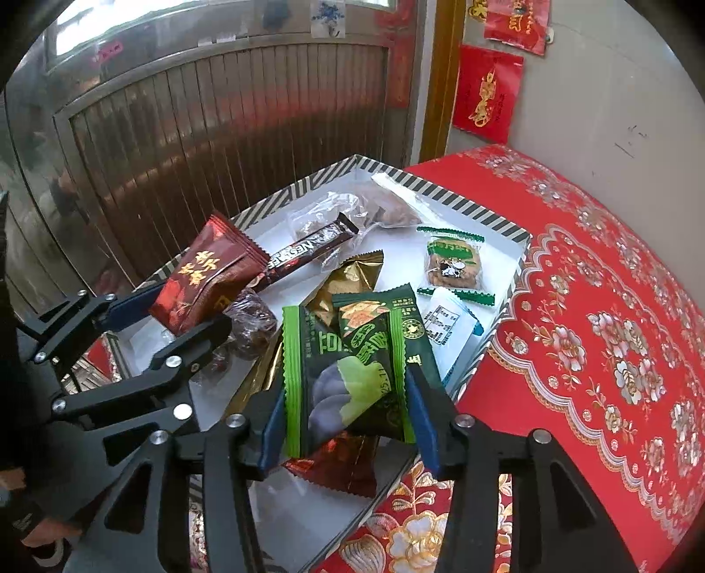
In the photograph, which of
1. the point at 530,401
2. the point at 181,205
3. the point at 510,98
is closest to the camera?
the point at 530,401

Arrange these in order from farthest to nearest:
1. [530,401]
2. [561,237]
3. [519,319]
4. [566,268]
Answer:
[561,237] → [566,268] → [519,319] → [530,401]

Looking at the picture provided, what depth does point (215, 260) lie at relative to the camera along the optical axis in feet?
0.426

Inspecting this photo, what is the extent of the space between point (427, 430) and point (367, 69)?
0.594 m

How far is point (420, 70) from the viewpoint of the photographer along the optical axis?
1.514ft

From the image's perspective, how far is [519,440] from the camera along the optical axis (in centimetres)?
6.6

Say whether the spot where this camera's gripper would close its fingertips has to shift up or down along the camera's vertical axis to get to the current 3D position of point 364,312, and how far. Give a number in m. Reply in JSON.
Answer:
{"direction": "up", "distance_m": 0.028}

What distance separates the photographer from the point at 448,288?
0.651 feet

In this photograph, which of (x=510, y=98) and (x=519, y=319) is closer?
(x=519, y=319)

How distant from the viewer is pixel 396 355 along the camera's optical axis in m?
0.114

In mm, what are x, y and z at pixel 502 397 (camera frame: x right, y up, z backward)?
(105, -69, -157)

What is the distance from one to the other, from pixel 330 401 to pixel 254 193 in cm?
44.5

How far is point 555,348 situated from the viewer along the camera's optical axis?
178 mm

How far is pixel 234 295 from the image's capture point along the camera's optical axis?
136 mm

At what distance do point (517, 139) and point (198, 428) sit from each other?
749 mm

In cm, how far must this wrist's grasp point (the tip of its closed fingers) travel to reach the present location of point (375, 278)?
8.0

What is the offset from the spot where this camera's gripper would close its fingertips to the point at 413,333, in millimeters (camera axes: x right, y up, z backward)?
(33, 17, -13)

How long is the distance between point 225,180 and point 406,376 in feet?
1.401

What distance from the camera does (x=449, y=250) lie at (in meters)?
0.210

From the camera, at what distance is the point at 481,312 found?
19.6 cm

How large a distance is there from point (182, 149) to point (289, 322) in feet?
1.217

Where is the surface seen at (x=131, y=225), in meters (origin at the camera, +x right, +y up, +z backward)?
(-0.335, 0.111, -0.306)

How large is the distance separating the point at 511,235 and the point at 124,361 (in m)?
0.346

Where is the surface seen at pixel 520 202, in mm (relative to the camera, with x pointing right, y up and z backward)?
(249, 138, -321)

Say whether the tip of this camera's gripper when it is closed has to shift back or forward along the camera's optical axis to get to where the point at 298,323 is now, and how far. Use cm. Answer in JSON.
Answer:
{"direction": "back", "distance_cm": 2.1}

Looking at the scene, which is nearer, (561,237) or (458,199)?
(458,199)

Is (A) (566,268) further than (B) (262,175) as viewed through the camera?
No
